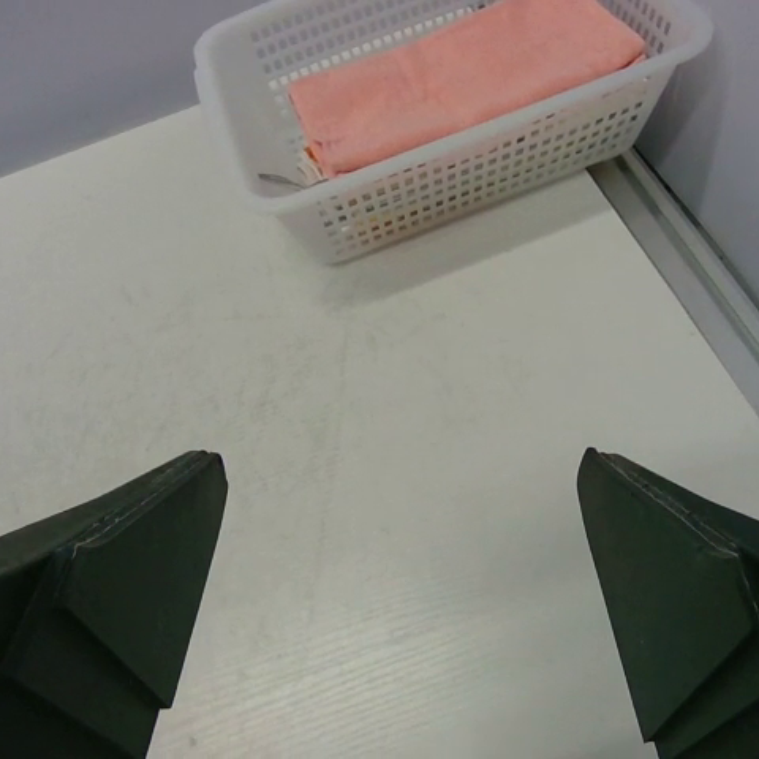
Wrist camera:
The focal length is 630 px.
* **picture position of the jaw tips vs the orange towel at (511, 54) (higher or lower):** lower
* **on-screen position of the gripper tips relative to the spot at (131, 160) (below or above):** below
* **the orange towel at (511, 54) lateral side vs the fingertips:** right
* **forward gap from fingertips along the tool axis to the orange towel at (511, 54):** 418mm
